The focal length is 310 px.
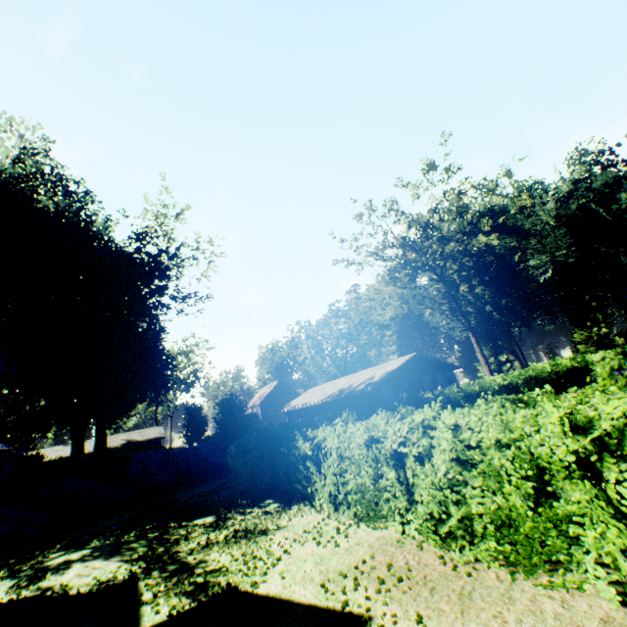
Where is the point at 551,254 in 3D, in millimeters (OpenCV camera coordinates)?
(43053, -10741, 56812)

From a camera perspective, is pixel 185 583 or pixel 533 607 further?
pixel 185 583

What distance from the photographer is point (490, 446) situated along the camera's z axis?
4.99m

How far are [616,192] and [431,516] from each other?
67.7 meters

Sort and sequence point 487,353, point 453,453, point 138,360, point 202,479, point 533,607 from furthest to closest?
1. point 487,353
2. point 138,360
3. point 202,479
4. point 453,453
5. point 533,607

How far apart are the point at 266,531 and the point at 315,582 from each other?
3.34 m

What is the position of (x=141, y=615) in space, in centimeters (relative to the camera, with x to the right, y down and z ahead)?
(-316, 555, 575)

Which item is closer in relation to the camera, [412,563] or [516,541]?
[516,541]

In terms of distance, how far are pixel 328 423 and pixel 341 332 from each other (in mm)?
45904

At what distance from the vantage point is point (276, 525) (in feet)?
29.2

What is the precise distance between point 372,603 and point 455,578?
4.36 feet

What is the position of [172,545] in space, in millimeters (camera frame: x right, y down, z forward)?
(-3948, 6507, 8805)

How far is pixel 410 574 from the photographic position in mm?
5180

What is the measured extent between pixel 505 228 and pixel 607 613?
70.4m

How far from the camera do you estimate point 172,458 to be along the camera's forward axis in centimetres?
2103

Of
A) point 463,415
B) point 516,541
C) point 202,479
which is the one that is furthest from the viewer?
point 202,479

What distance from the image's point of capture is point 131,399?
51625mm

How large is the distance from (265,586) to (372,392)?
22404 mm

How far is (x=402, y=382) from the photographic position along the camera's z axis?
2820 centimetres

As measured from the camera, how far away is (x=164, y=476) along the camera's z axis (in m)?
19.8

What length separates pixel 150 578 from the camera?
23.7ft

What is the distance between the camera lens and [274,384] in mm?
68750

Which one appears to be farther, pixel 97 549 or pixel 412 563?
pixel 97 549
